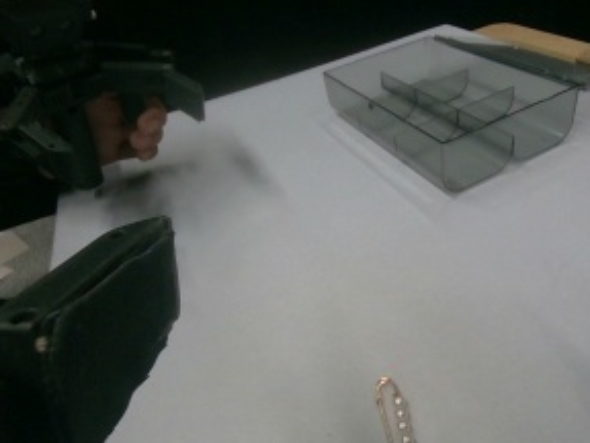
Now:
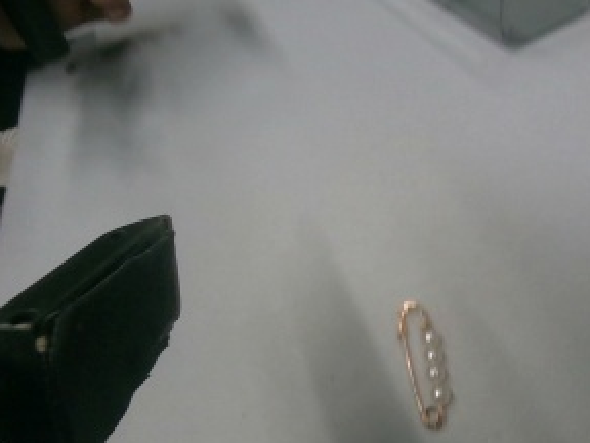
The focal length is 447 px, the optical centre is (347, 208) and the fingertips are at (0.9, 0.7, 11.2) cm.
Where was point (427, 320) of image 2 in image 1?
[396, 390]
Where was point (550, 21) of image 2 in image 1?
[477, 176]
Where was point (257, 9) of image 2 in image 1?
[259, 154]
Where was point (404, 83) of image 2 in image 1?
[374, 216]
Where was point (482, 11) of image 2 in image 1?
[429, 166]
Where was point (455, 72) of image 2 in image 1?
[412, 210]
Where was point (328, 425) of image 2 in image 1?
out of view
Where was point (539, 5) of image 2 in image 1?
[470, 164]
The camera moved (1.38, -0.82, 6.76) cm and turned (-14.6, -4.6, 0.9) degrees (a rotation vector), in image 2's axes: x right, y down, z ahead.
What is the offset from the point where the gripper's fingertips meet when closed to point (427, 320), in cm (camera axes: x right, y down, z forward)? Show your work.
Same point in image 1: (396, 390)
Lens distortion: small
Corrected for the turn = (396, 390) rotated by (14.6, 4.6, -0.9) degrees = (430, 268)
Shift in y = 268 - 320 = -52 px
Pixels from centre = 268 - 208 = 60 px
Depth = (focal length * move down - pixels from centre * move ahead) / shift = (447 * (-0.82) - 60 * 6.76) / (-52) = (-366.54 - 405.6) / (-52) = -772.14 / (-52) = 14.8 cm
Right of the camera = (x - centre x) * depth / focal length = (427 - 347) * 14.8 / 447 = 2.6 cm
Down from the camera = (y - centre y) * depth / focal length = (320 - 208) * 14.8 / 447 = 3.7 cm
Offset = (right, down, depth) - fingertips = (2.6, 3.7, 14.8) - (0.9, 0.7, 11.2) = (1.7, 3.0, 3.6) cm
Would closing now pinch that exact spot? no
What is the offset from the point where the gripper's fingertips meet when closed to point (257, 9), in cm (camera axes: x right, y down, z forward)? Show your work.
Same point in image 1: (259, 154)
Lens distortion: small
Corrected for the turn = (259, 154) rotated by (14.6, 4.6, -0.9) degrees = (290, 35)
Shift in x = 290 - 257 = 33 px
Pixels from centre = 290 - 347 = -57 px
Depth = (focal length * move right - pixels from centre * move ahead) / shift = (447 * 1.38 - (-57) * 6.76) / 33 = (616.86 - (-385.32)) / 33 = 1002.18 / 33 = 30.4 cm
Right of the camera = (x - centre x) * depth / focal length = (257 - 347) * 30.4 / 447 = -6.1 cm
Down from the camera = (y - centre y) * depth / focal length = (9 - 208) * 30.4 / 447 = -13.5 cm
Offset = (right, down, depth) - fingertips = (-6.1, -13.5, 30.4) - (0.9, 0.7, 11.2) = (-7.0, -14.2, 19.2) cm
Would closing now pinch that exact spot? no
